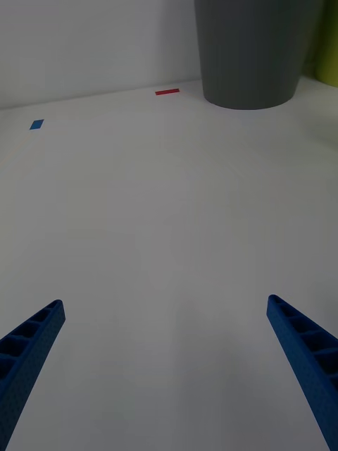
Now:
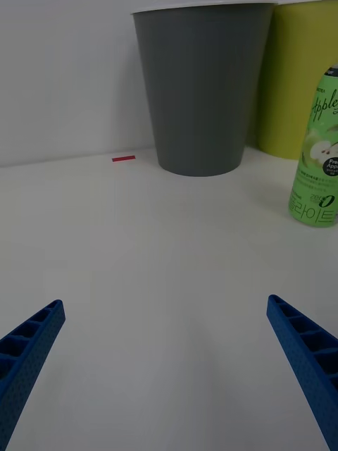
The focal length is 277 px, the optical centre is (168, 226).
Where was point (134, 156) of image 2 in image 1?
[178, 89]
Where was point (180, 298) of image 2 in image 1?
[223, 225]
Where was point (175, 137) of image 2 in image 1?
[224, 65]
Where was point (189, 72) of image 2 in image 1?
out of view
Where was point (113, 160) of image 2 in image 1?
[156, 94]
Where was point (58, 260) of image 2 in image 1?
[108, 188]
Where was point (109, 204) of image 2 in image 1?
[154, 137]
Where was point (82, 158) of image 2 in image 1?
[125, 92]
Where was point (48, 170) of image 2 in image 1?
[93, 105]
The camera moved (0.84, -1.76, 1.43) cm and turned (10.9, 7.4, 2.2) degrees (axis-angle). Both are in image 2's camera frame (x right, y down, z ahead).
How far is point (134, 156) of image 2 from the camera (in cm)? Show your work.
Match in image 1: (178, 89)
Lens distortion: small
With the camera's turn undone = (178, 89) rotated by (-10.9, -7.4, -2.2) degrees = (139, 150)
Parallax in y = 150 - 156 = -6 px, too small to triangulate
Depth ~ 55.6 cm
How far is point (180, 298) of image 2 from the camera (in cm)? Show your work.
Match in image 1: (223, 225)
Lens distortion: small
With the camera's turn undone = (223, 225) rotated by (-10.9, -7.4, -2.2) degrees = (188, 276)
Parallax in y = 276 - 298 = -22 px
Pixels from centre = 276 - 226 = 50 px
Depth = (focal length * move down - pixels from centre * move ahead) / parallax = (277 * (-1.76) - 50 * 1.43) / (-22) = (-487.52 - 71.5) / (-22) = -559.02 / (-22) = 25.4 cm
